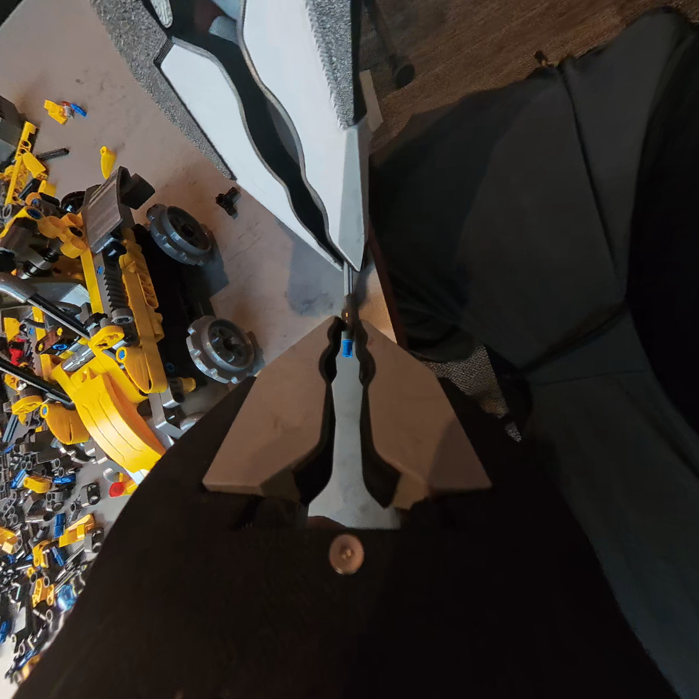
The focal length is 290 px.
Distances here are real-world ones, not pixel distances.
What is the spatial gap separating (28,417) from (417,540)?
0.338m

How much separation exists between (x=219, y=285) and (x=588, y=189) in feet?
0.840

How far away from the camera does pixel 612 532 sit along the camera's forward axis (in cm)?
19.4

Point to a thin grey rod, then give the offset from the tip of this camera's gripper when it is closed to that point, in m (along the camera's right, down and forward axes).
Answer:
(348,291), offset (0.000, -0.015, -0.001)

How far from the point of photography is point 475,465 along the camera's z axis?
68mm

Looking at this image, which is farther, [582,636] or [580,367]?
[580,367]

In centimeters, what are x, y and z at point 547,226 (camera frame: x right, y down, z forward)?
(14.1, -8.8, 21.0)

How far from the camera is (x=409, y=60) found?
0.893 metres

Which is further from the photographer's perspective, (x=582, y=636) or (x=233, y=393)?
(x=233, y=393)

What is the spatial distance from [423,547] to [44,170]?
430 mm

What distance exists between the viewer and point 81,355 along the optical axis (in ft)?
0.488

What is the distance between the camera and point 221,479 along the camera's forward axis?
0.065 metres

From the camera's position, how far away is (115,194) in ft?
0.457

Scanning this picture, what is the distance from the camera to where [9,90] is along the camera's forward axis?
32.8 cm

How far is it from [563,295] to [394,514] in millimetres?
186

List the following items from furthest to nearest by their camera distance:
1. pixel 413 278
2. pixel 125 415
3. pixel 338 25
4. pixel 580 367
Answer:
pixel 413 278, pixel 580 367, pixel 125 415, pixel 338 25

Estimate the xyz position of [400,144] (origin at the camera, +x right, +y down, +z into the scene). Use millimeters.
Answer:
(48, -192, 275)

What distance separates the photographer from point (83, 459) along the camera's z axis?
0.578 feet
